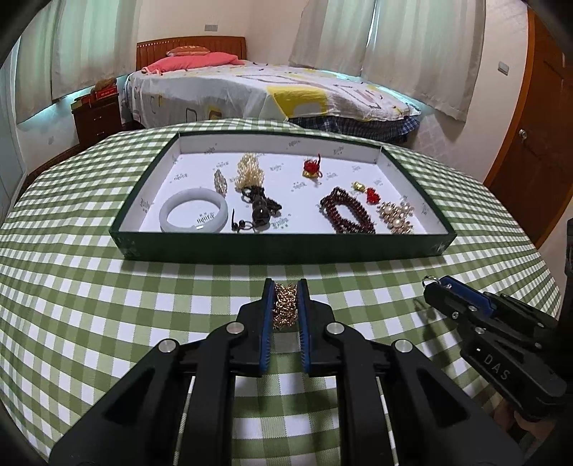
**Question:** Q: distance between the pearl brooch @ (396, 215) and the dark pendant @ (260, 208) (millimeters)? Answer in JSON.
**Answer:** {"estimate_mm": 148}

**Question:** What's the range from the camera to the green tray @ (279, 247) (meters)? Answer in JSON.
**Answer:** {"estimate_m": 0.161}

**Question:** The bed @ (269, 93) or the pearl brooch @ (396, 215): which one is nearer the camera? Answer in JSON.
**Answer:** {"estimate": "pearl brooch"}

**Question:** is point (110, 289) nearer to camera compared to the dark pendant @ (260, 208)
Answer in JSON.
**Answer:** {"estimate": true}

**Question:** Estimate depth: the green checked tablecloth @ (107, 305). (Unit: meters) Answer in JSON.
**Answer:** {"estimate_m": 0.122}

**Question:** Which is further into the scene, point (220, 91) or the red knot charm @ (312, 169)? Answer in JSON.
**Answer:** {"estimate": "point (220, 91)"}

